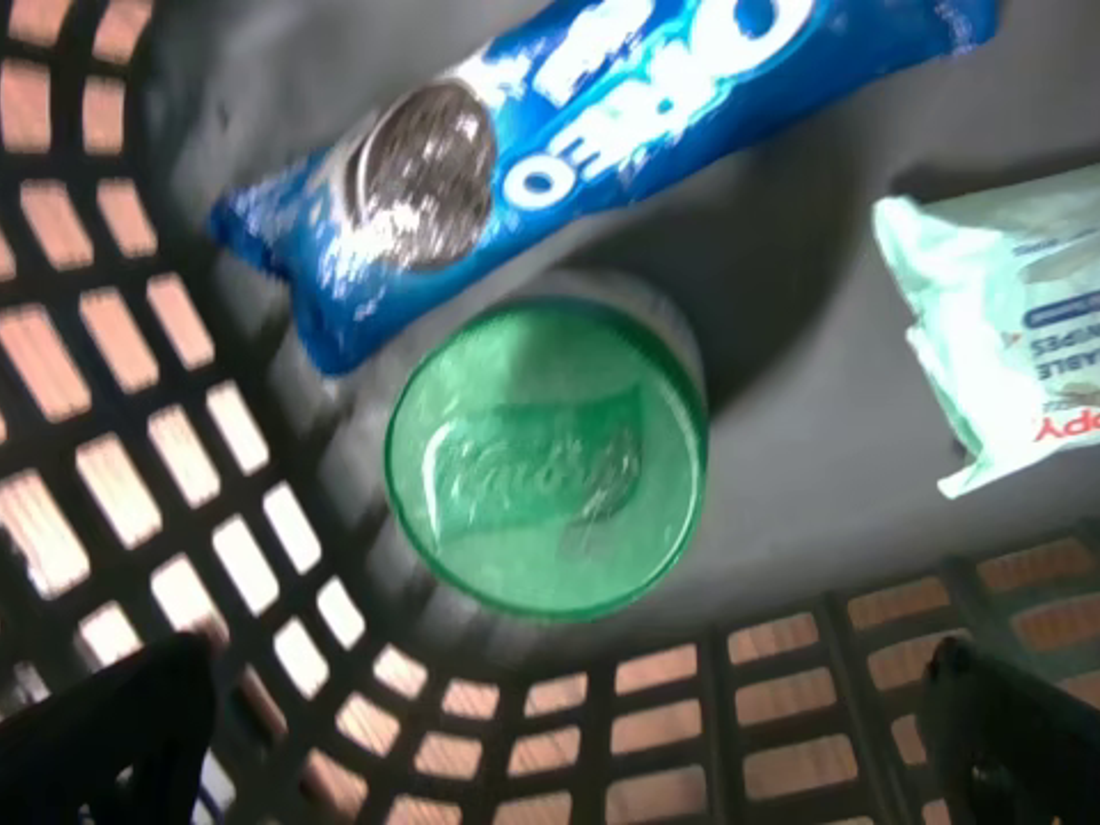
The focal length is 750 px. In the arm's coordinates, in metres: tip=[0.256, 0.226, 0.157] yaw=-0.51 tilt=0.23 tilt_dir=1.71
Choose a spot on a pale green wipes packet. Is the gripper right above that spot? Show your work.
Pale green wipes packet: at (1091, 278)
Where the gripper would land: (593, 507)
Gap right in the picture ≈ 0.113 m
Gap up in the picture ≈ 0.044 m
Picture right, in the arm's axes = (cos(yaw), sin(yaw)) = (cos(-0.51), sin(-0.51)) = (0.873, -0.488)
Picture up, in the arm's axes = (-sin(yaw), cos(yaw)) = (0.488, 0.873)
Move = gap right × picture right + gap up × picture up = 0.113 × (0.873, -0.488) + 0.044 × (0.488, 0.873) = (0.120, -0.017) m
Goal = tip + move = (0.256, 0.226) + (0.120, -0.017) = (0.376, 0.209) m
Distance to move = √(0.120² + (-0.017)²) = 0.121 m
Lined up (within 0.02 m)? 0.121 ≥ 0.02, so no
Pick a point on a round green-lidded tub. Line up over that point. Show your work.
Round green-lidded tub: at (546, 431)
Where the gripper would land: (593, 507)
Gap right in the picture ≈ -0.010 m
Gap up in the picture ≈ 0.015 m
Picture right, in the arm's axes = (cos(yaw), sin(yaw)) = (cos(-0.51), sin(-0.51)) = (0.873, -0.488)
Picture up, in the arm's axes = (-sin(yaw), cos(yaw)) = (0.488, 0.873)
Move = gap right × picture right + gap up × picture up = -0.010 × (0.873, -0.488) + 0.015 × (0.488, 0.873) = (-0.001, 0.018) m
Goal = tip + move = (0.256, 0.226) + (-0.001, 0.018) = (0.255, 0.244) m
Distance to move = √((-0.001)² + 0.018²) = 0.018 m
Lined up to begin with (within 0.02 m)? 0.018 < 0.02, so yes
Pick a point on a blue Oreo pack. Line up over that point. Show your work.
Blue Oreo pack: at (624, 90)
Where the gripper would land: (593, 507)
Gap right in the picture ≈ 0.000 m
Gap up in the picture ≈ 0.086 m
Picture right, in the arm's axes = (cos(yaw), sin(yaw)) = (cos(-0.51), sin(-0.51)) = (0.873, -0.488)
Picture up, in the arm's axes = (-sin(yaw), cos(yaw)) = (0.488, 0.873)
Move = gap right × picture right + gap up × picture up = 0.000 × (0.873, -0.488) + 0.086 × (0.488, 0.873) = (0.042, 0.075) m
Goal = tip + move = (0.256, 0.226) + (0.042, 0.075) = (0.298, 0.301) m
Distance to move = √(0.042² + 0.075²) = 0.086 m
Lined up to begin with (within 0.02 m)? 0.086 ≥ 0.02, so no
